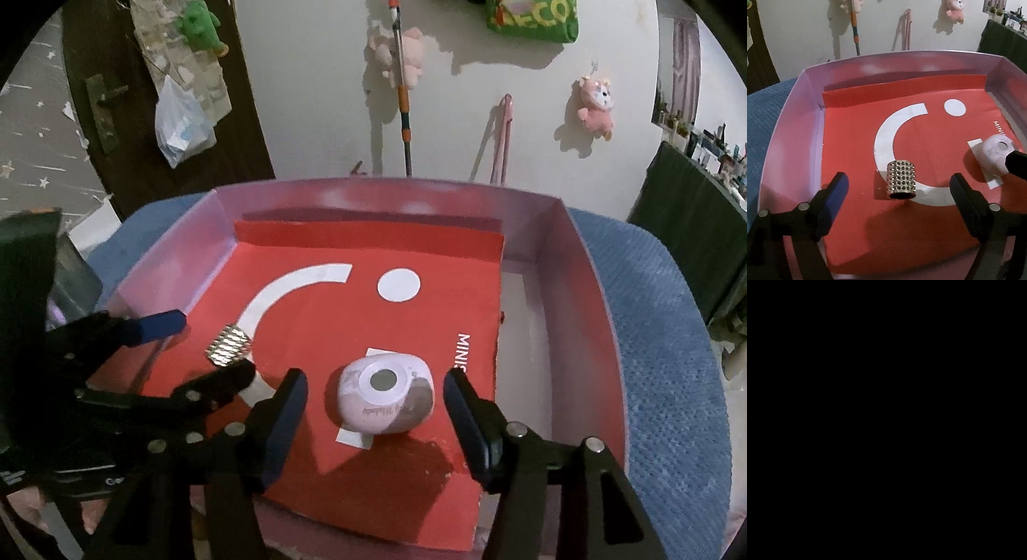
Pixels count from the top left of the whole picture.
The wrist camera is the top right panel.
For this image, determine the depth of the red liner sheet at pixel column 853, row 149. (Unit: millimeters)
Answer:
Looks like 172 millimeters.
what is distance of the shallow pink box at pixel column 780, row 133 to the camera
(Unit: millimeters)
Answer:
The shallow pink box at pixel column 780, row 133 sits about 110 millimeters away.
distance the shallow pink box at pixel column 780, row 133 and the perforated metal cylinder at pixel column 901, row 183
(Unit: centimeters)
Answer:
approx 11.0 centimeters
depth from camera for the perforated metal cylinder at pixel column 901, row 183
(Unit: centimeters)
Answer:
12.1 centimeters, roughly.
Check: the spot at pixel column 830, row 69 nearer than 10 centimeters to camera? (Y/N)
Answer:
N.
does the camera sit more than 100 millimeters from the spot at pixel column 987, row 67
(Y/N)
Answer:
Y.
